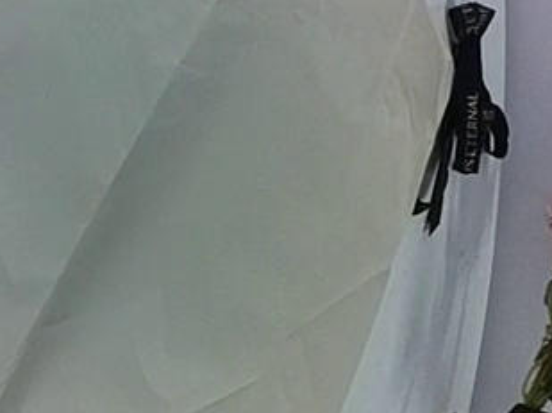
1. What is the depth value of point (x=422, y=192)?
About 0.503 meters from the camera.
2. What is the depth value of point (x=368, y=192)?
About 0.412 meters from the camera.
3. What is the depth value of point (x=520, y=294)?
About 0.771 meters from the camera.
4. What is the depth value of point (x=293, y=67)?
About 0.320 meters from the camera.
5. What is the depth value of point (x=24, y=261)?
About 0.191 meters from the camera.
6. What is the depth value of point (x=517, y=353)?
About 0.770 meters from the camera.
